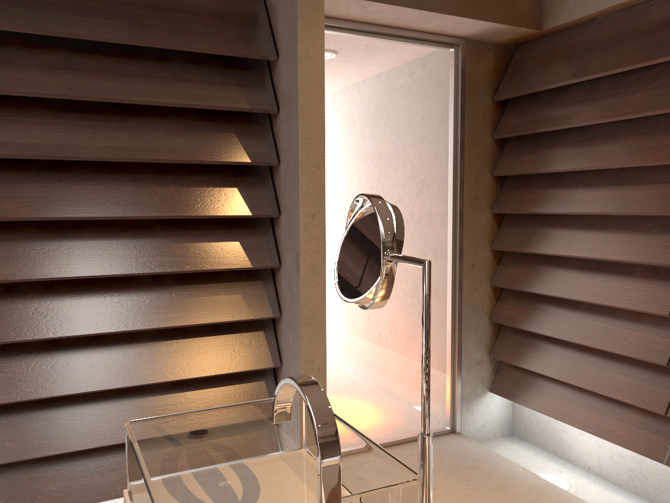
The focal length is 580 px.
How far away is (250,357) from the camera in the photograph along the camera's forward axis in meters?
2.16

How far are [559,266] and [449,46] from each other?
3.91ft

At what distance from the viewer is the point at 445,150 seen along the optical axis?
2.89 metres

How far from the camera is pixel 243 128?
7.01 ft

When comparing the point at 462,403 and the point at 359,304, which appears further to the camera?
the point at 462,403

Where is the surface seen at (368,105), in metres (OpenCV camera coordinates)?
(0.15, -0.67, 2.68)

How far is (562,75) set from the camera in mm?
2578

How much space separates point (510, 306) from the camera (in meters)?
2.97

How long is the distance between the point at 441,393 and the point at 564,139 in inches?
54.2

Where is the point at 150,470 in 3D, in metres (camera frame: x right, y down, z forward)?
(-0.32, 0.38, 1.02)

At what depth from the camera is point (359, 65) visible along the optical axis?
2.65 m

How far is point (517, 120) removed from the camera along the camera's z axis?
2.86 meters

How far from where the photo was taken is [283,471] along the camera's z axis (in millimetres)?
1048

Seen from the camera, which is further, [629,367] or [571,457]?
[571,457]

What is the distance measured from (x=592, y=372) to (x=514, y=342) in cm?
49

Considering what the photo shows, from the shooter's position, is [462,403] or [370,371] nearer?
[370,371]

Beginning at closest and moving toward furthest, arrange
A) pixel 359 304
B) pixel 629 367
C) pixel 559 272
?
pixel 359 304 < pixel 629 367 < pixel 559 272

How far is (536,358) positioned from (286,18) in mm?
1912

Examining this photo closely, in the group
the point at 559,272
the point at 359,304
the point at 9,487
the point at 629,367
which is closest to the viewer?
the point at 359,304

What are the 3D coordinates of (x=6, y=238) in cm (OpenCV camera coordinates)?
(-103, -4, 182)

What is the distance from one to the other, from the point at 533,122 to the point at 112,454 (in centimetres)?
228

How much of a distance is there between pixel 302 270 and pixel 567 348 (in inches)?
55.6

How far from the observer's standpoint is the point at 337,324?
2690 mm
